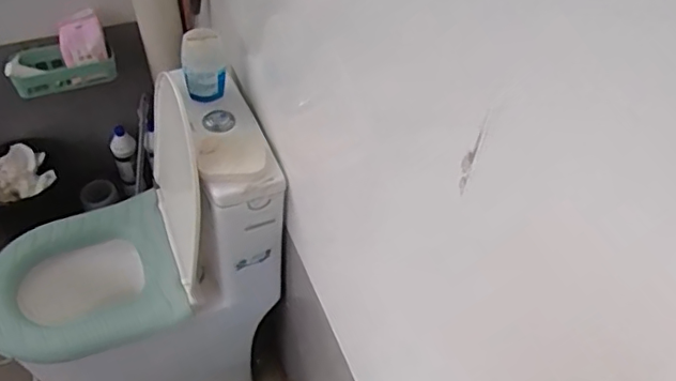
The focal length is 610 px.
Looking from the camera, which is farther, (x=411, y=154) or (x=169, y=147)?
(x=169, y=147)

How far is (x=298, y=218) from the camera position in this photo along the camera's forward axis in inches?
43.78

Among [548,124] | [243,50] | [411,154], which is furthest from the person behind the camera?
[243,50]

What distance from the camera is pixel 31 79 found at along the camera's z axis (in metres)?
1.479

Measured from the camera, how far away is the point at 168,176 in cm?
135.8

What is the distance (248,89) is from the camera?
122.8 cm

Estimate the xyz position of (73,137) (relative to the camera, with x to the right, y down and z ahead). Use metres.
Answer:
(-0.799, -0.159, 1.751)

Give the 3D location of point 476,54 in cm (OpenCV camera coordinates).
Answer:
(22.5, -22.8, 105.3)

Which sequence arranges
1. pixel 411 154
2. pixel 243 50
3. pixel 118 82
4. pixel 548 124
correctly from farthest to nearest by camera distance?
pixel 118 82 > pixel 243 50 > pixel 411 154 > pixel 548 124

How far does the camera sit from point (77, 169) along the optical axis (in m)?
1.788

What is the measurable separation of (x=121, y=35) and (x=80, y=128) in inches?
12.43

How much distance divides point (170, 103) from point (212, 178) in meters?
0.310

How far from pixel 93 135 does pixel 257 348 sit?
843 mm

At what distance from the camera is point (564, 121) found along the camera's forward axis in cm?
96.0

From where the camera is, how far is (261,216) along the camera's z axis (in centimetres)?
106.4

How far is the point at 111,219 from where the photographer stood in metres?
1.381

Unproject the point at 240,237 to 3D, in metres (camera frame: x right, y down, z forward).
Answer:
(-0.181, 0.084, 1.083)

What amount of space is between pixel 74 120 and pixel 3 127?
19.3 centimetres

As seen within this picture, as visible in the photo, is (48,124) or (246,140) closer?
(246,140)

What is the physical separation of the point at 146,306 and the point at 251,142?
409 mm

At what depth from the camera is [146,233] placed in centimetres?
140.4

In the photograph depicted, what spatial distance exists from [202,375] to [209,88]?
0.719 meters

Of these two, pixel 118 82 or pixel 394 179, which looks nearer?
pixel 394 179
